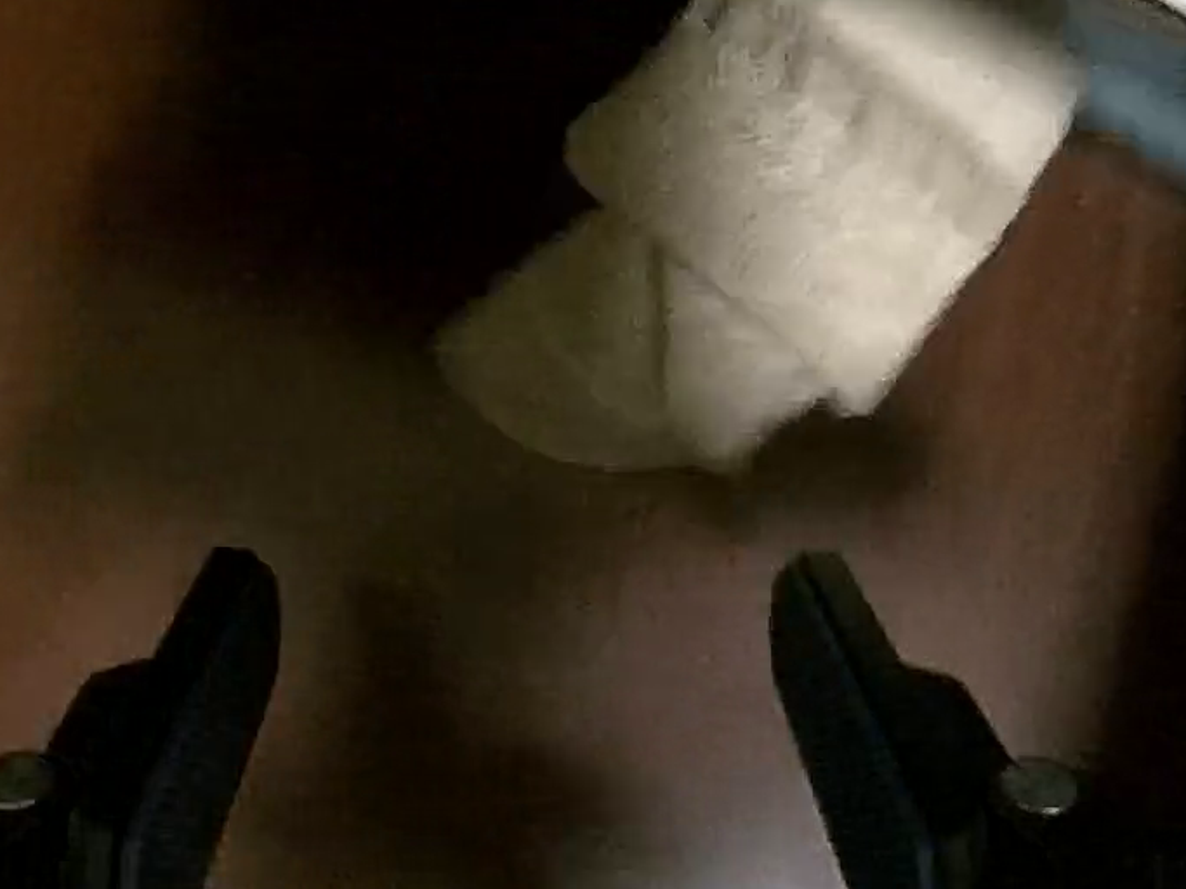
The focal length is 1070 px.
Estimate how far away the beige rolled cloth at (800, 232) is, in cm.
13.4
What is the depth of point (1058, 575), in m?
0.14
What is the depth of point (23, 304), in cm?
15.2
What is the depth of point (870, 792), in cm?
8.1
